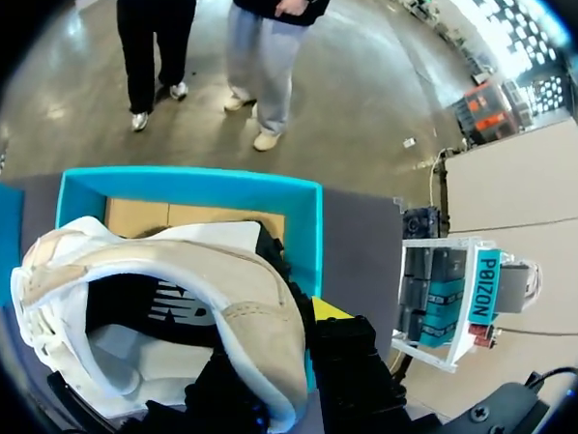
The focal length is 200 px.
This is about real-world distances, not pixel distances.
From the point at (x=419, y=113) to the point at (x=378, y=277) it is 248.6 cm.
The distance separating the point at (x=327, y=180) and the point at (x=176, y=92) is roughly 120.3 cm.
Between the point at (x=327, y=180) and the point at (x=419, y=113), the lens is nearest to the point at (x=327, y=180).
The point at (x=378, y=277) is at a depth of 43.5 cm.
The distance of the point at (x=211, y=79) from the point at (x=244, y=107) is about 37.9 cm.
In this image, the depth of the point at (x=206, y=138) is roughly 109.6 cm.
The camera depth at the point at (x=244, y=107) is 119.7 cm.
